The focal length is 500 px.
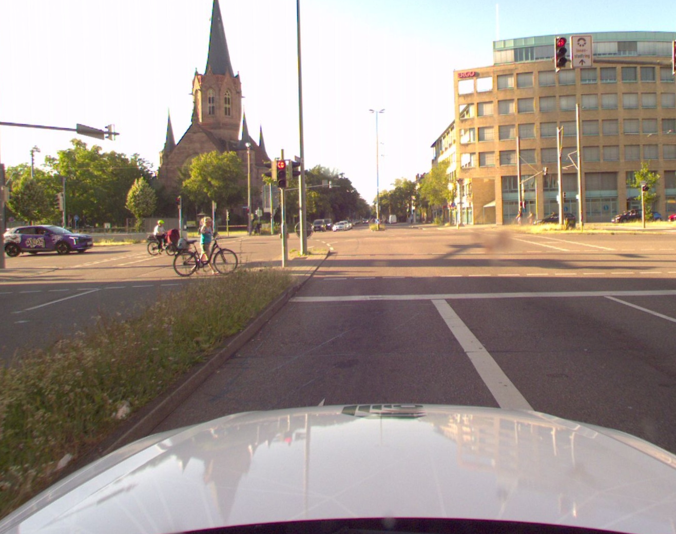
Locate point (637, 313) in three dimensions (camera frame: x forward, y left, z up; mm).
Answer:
(7177, -4489, -687)

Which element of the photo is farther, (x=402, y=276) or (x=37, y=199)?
(x=37, y=199)

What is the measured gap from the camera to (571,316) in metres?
7.10

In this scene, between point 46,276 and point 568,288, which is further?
point 46,276

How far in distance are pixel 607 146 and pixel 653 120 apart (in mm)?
7317

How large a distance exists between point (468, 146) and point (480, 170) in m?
3.74

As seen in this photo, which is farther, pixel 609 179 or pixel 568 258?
pixel 609 179

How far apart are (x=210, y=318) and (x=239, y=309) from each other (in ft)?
3.91

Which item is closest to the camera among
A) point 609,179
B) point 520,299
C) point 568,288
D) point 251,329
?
point 251,329

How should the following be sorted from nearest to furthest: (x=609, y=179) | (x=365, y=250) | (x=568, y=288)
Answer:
(x=568, y=288) < (x=365, y=250) < (x=609, y=179)

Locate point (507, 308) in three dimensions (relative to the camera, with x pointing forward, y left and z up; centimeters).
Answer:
(788, -276, -65)

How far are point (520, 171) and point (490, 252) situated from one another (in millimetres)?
49059

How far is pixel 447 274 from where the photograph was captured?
12.2m

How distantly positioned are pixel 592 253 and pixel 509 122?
55064 mm

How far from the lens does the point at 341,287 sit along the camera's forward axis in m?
10.8

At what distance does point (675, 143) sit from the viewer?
62.9m

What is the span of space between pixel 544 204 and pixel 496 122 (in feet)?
43.1

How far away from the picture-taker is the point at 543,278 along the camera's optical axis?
430 inches

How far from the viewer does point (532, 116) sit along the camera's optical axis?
64609 mm

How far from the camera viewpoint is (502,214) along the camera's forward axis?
67720 mm

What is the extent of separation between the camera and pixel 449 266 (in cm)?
1385

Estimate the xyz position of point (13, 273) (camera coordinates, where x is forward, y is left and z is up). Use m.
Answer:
(18.40, 11.15, -0.13)

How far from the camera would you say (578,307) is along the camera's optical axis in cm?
775
